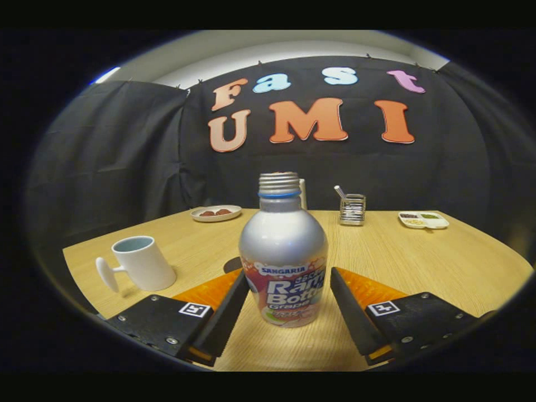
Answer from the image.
How far is the wooden table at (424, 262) away from the white divided dish at (423, 219)?
(A) 15.0 cm
(B) 31.3 cm
(C) 65.3 cm
Answer:
(B) 31.3 cm
Quick one: is the silver bottle under 10 cm wide?
(A) No
(B) Yes
Answer:
(B) Yes
Which is closer to the camera if you compare the white cup and the dark round coaster?
(A) the dark round coaster
(B) the white cup
Answer:
(B) the white cup
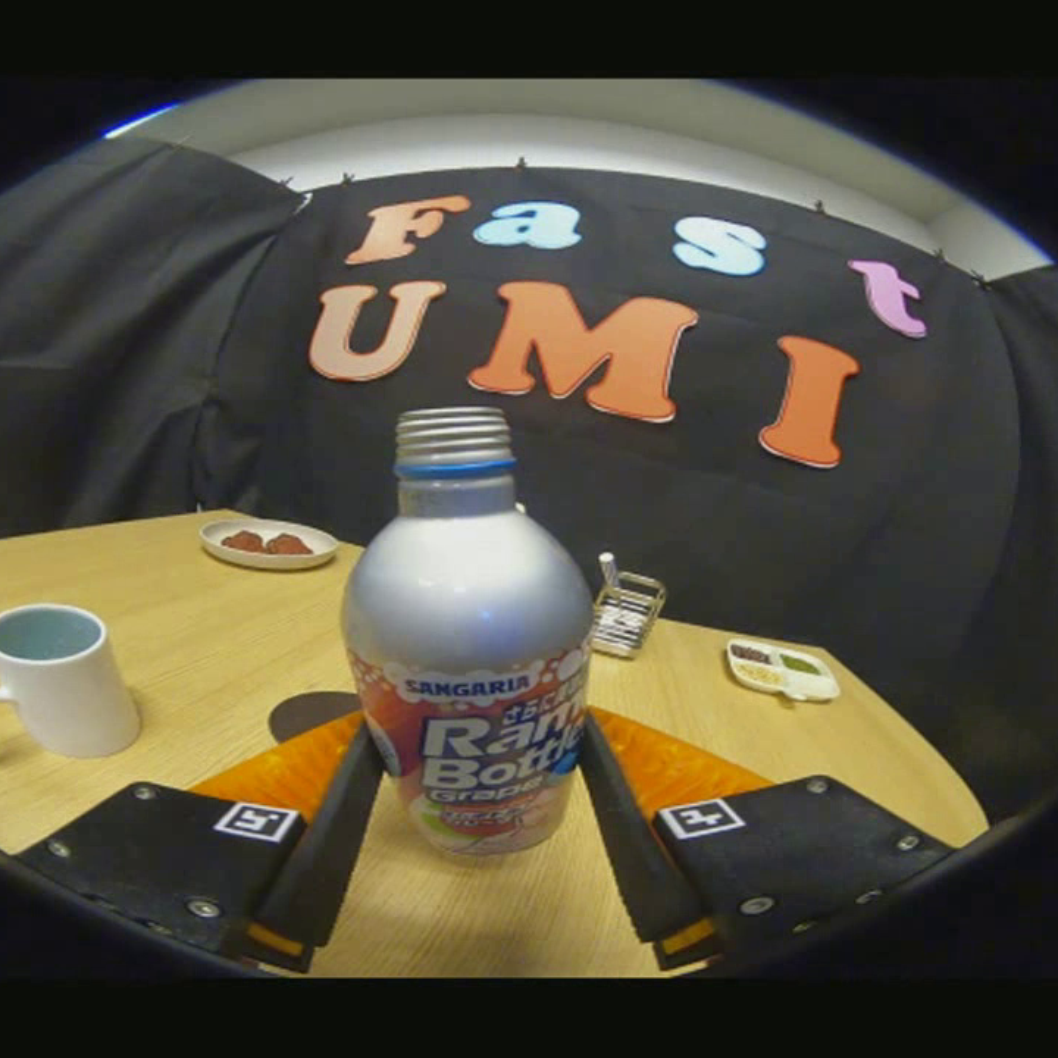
How far is the dark round coaster at (307, 713) away from the small divided dish at (782, 669)?
(A) 60.2 cm
(B) 20.0 cm
(C) 34.7 cm
Answer:
(A) 60.2 cm
Which is closer to the camera if you compare the dark round coaster and the silver bottle?
(A) the silver bottle
(B) the dark round coaster
Answer:
(A) the silver bottle
